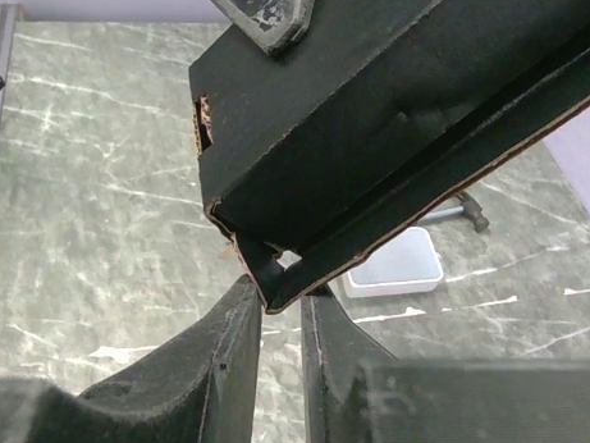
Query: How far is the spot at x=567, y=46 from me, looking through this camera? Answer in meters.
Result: 0.115 m
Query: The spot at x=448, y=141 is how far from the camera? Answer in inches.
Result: 5.1 in
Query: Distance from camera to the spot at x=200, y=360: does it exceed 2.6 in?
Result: Yes
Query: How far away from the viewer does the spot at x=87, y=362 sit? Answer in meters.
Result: 0.495 m
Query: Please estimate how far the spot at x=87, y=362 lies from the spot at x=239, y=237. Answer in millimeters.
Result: 404 mm
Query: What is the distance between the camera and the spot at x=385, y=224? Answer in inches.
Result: 5.1 in
